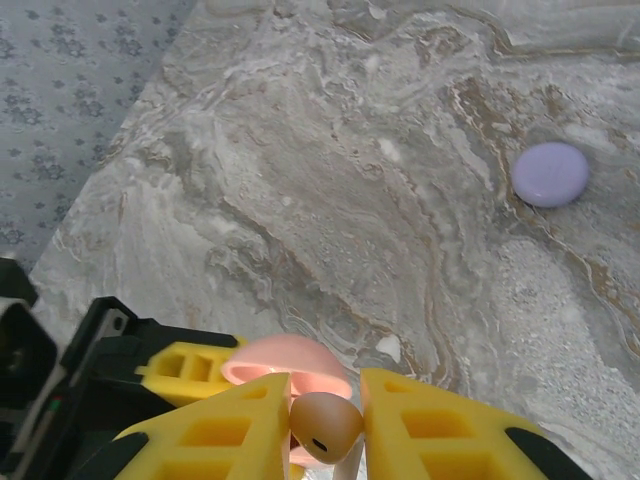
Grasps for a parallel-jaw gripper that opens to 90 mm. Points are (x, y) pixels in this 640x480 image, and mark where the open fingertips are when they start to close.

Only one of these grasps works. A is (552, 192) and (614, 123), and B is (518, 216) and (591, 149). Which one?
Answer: B

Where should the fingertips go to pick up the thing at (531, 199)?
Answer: [[497, 177], [605, 181]]

